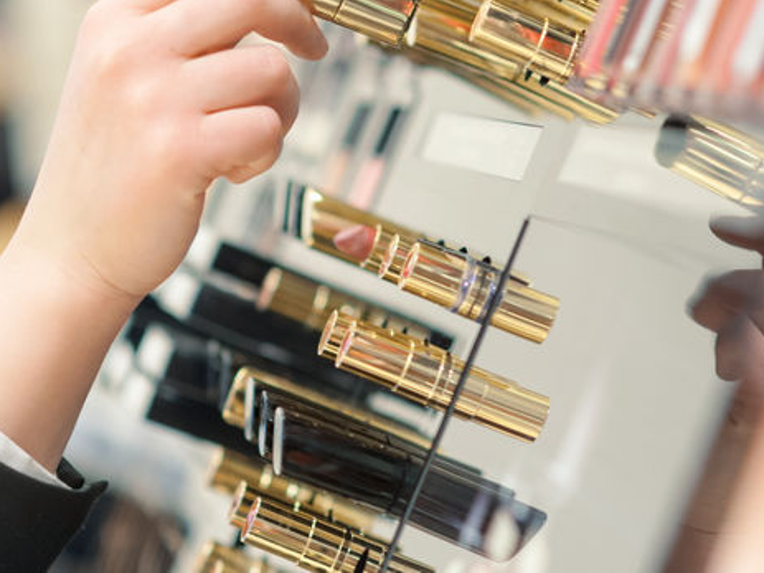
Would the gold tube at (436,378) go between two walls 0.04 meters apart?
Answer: Yep
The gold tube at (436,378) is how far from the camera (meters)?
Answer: 0.41 meters
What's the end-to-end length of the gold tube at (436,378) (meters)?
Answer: 0.07 meters
